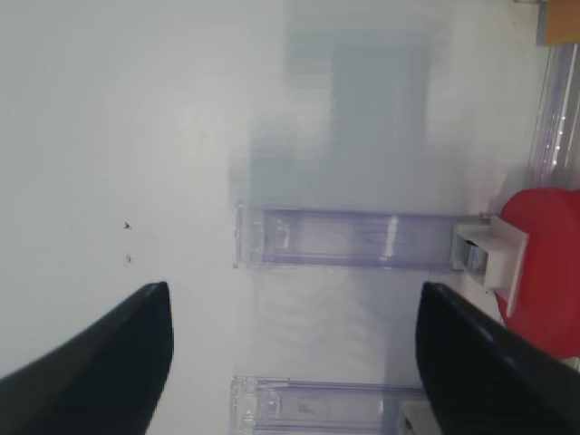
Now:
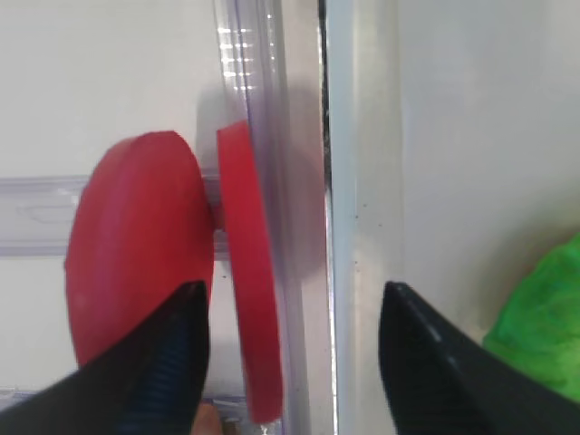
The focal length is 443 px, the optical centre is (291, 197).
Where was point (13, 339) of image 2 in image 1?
[309, 335]
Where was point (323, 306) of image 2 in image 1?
hidden
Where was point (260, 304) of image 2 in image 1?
out of view
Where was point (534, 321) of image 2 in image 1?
out of view
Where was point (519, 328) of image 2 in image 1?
out of view
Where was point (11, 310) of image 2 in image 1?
[318, 311]
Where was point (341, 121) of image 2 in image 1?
out of view
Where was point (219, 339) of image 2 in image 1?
hidden
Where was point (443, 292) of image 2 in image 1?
out of view
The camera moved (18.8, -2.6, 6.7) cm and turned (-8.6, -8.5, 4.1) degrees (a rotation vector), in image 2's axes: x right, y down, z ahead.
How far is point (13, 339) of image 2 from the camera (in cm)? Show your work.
Same point in image 1: (309, 335)
Lens distortion: small
Corrected for the turn = (309, 335) rotated by (8.6, 8.5, -4.1) degrees = (381, 263)
Disparity in x = 381 - 13 = 368 px
Pixels from centre = 381 - 291 = 90 px
Depth = (focal length × move right - pixels from centre × move ahead) / disparity = (443 × 18.8 - 90 × 6.7) / 368 = (8328.4 - 603) / 368 = 7725.4 / 368 = 21.0 cm
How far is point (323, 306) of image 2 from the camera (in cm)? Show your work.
Same point in image 1: hidden, so can't triangulate
Estimated depth ≈ 18.6 cm
